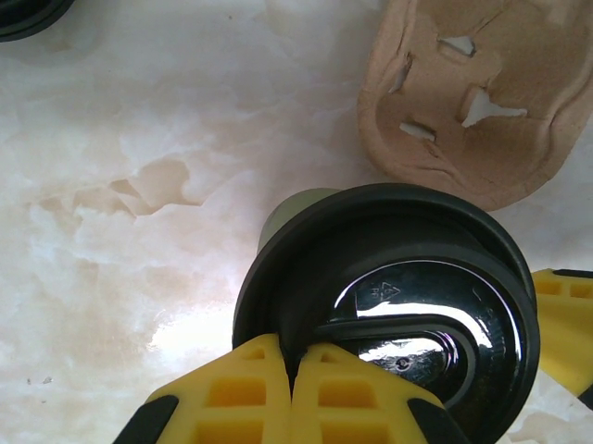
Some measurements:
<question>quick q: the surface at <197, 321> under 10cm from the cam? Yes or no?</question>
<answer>no</answer>
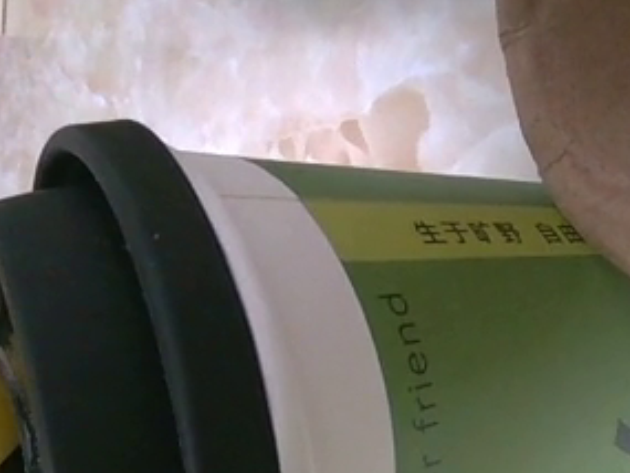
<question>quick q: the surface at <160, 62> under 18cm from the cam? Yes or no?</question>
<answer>no</answer>
